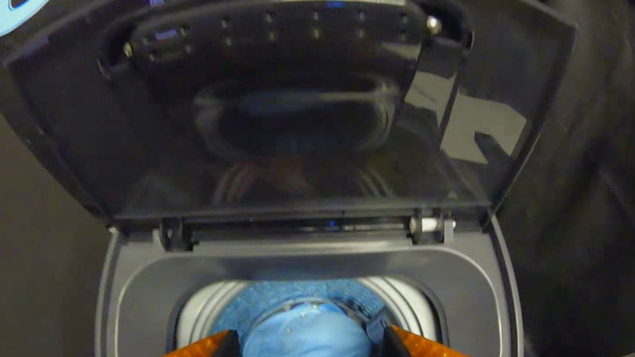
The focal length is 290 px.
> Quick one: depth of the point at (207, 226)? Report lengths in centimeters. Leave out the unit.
23.8
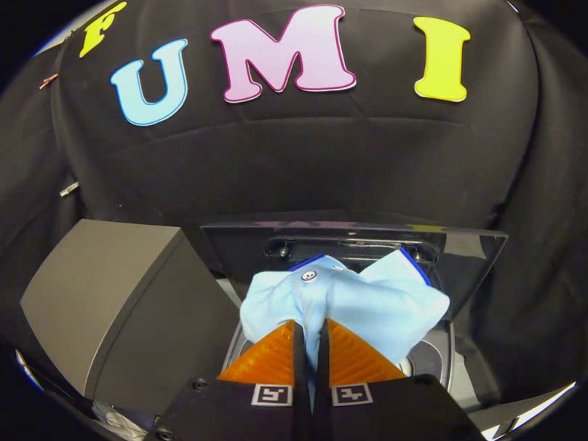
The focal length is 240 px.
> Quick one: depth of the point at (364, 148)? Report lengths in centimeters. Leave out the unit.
61.7
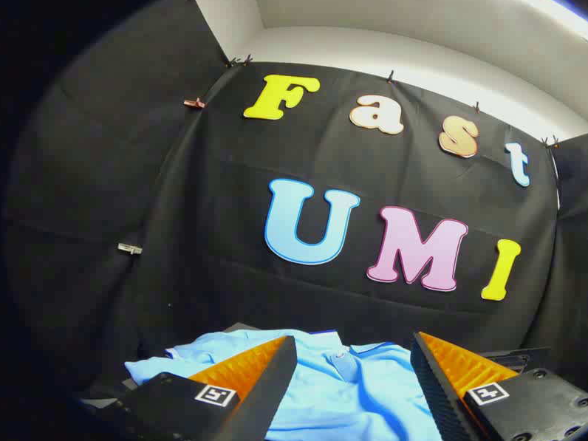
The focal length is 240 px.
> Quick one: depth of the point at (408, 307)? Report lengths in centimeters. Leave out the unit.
73.7
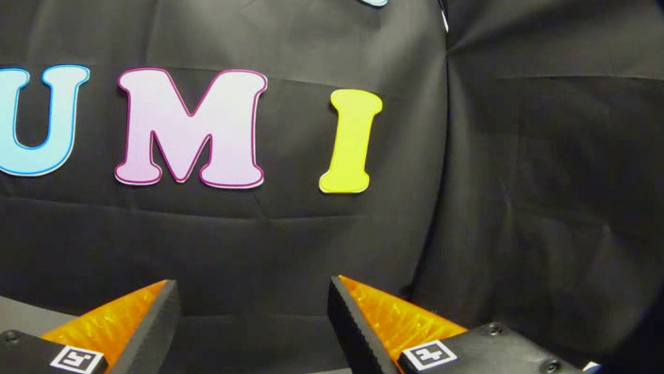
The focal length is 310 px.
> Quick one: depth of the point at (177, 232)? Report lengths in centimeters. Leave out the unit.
65.5
